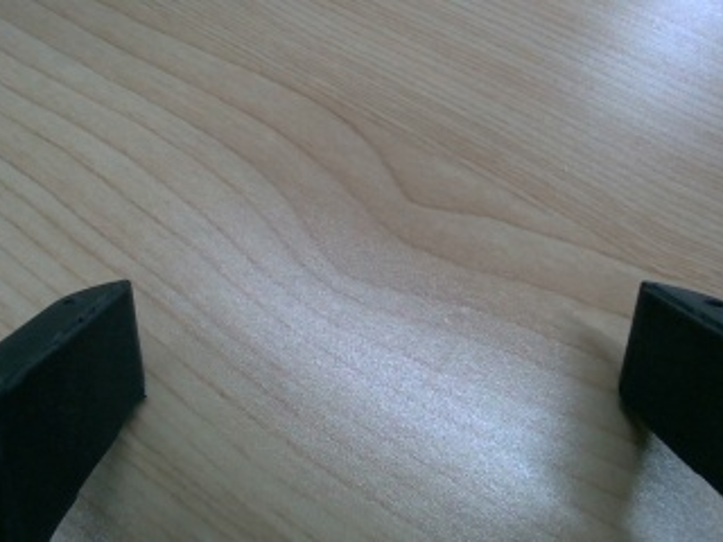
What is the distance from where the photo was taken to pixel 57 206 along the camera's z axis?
4.51 inches

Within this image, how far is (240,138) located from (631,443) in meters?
0.111

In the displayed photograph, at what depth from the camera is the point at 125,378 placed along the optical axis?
79mm

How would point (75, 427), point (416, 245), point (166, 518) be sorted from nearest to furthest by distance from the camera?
point (75, 427) < point (166, 518) < point (416, 245)

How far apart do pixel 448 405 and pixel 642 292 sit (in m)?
0.041

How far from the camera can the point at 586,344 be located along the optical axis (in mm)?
106

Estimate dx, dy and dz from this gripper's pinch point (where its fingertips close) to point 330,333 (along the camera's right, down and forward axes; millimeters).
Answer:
(-9, 7, -8)

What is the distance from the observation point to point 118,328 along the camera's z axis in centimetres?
7.6

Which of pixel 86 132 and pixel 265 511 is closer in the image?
pixel 265 511

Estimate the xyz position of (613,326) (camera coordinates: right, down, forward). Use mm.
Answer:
(54, 12, 108)

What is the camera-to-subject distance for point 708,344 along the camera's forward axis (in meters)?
0.072

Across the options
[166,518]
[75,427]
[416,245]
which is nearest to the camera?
[75,427]

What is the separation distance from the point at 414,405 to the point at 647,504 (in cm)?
4.6

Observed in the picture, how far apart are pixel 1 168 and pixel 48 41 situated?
0.150ft

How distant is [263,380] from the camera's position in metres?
0.100

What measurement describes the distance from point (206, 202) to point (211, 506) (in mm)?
67

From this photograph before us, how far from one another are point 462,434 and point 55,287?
0.093 metres

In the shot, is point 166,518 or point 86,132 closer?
point 166,518

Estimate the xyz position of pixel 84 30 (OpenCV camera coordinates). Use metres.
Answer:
(-0.082, -0.072, 0.140)

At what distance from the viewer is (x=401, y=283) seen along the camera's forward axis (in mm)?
110

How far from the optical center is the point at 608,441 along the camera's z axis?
3.87 inches

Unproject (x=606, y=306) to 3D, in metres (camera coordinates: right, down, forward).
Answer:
(0.054, 0.008, 0.110)

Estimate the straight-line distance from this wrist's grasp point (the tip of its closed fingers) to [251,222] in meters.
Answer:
0.034

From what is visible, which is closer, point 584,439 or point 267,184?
point 584,439

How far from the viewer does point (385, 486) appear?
93mm

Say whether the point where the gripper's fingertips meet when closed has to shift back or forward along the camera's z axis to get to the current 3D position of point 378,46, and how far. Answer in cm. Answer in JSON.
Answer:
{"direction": "forward", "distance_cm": 2.9}

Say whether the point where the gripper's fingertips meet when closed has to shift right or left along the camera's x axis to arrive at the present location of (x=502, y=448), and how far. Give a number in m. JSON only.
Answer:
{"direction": "right", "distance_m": 0.025}
